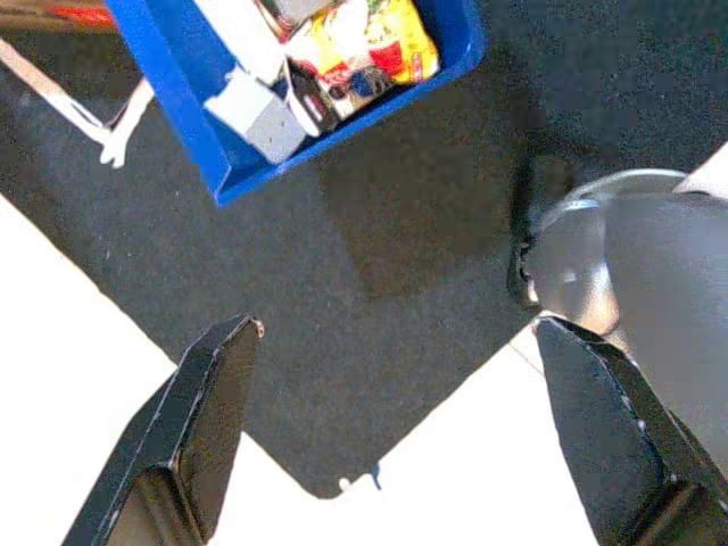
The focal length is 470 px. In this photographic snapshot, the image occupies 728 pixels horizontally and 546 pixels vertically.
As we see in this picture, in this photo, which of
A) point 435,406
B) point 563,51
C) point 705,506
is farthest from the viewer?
point 435,406

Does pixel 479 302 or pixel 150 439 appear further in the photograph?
pixel 479 302

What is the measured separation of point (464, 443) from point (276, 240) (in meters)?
0.42

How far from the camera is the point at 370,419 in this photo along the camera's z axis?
2.326 ft

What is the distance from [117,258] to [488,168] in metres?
0.53

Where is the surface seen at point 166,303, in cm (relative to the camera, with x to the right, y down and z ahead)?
(-28.1, 4.0, 65.4)

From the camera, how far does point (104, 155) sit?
60.8cm

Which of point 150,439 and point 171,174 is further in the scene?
point 171,174

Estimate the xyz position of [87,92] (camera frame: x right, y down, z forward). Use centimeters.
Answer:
(-35.6, -23.3, 58.8)

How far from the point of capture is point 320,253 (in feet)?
2.13

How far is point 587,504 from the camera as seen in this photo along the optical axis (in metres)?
0.09

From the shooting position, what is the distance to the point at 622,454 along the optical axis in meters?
0.08

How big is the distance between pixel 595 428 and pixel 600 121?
606mm

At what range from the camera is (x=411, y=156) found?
0.64 metres

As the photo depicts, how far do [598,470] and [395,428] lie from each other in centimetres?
65.8

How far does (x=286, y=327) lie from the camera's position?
677 millimetres

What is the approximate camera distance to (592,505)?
86mm

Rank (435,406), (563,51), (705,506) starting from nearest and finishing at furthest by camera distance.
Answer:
(705,506), (563,51), (435,406)

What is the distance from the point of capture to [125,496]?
6.2 cm

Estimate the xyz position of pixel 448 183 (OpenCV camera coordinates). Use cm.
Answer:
(11.5, -12.5, 63.7)

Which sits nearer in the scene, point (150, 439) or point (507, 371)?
point (150, 439)

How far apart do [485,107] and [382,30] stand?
269 mm

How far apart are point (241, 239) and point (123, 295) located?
18.5 cm
